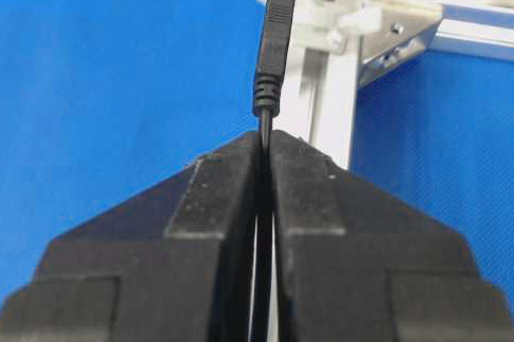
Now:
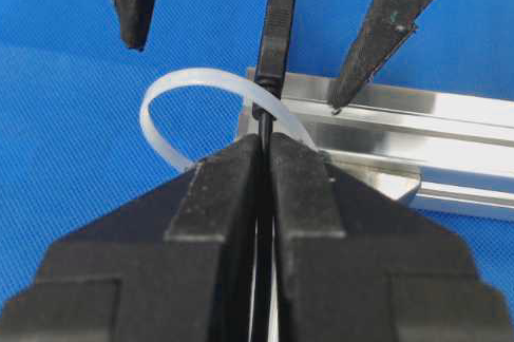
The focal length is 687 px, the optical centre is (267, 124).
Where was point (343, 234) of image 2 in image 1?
on the gripper
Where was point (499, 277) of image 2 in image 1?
[507, 106]
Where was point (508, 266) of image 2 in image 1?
out of view
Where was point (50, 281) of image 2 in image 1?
on the gripper
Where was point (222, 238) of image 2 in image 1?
on the gripper
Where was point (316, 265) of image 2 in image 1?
on the gripper
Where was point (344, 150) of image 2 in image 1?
out of view
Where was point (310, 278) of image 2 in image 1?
on the gripper
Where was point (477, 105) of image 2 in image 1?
out of view
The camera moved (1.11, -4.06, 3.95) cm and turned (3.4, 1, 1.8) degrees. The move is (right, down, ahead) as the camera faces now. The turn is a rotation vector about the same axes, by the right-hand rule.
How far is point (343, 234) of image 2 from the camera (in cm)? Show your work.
In image 1: it moves with the camera, so can't triangulate
Estimated depth: about 9.3 cm
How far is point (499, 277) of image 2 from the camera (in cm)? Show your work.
In image 1: (507, 106)
Lens distortion: small
Without the rotation = (507, 106) rotated by (-3.4, -1, -1.8) degrees = (494, 139)
Shift in y = 139 - 277 = -138 px
Pixels from centre = 139 - 124 = 15 px
Depth = (focal length * move down - pixels from centre * move ahead) / shift = (687 * (-4.06) - 15 * 3.95) / (-138) = (-2789.22 - 59.25) / (-138) = -2848.47 / (-138) = 20.6 cm
